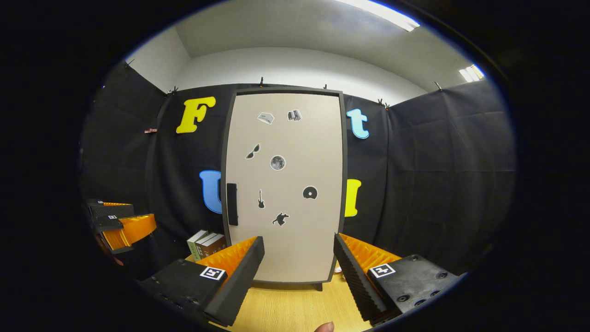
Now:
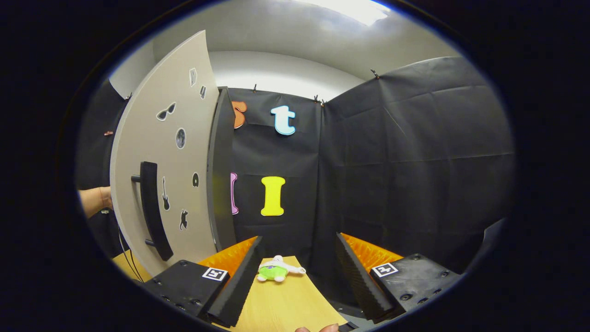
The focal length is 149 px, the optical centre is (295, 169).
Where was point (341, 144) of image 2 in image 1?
[410, 150]
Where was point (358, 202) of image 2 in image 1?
[423, 203]
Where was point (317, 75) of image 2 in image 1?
[377, 78]
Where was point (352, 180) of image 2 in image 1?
[419, 184]
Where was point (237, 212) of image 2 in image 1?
hidden
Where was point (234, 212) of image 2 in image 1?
hidden
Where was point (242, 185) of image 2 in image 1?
hidden
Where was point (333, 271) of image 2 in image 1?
hidden
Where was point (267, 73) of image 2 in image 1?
[332, 75]
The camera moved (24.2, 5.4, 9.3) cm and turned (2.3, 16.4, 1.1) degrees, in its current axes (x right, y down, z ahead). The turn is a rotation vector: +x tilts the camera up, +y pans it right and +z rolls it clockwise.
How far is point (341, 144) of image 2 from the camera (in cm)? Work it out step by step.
Match in image 1: (410, 150)
Lens distortion: too large to triangulate
Depth ≈ 90.2 cm
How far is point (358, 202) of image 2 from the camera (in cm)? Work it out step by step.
Match in image 1: (423, 203)
Lens distortion: too large to triangulate
Depth ≈ 75.7 cm
